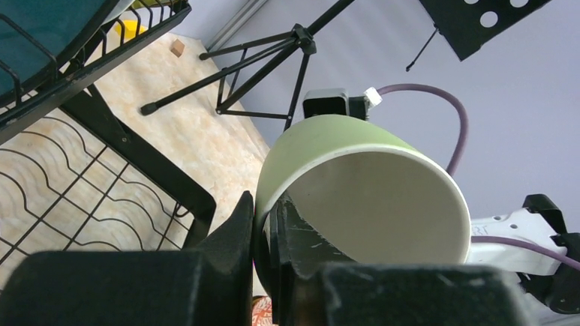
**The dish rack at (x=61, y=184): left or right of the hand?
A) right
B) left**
B

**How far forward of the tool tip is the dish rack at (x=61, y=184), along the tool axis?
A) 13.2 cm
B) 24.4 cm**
A

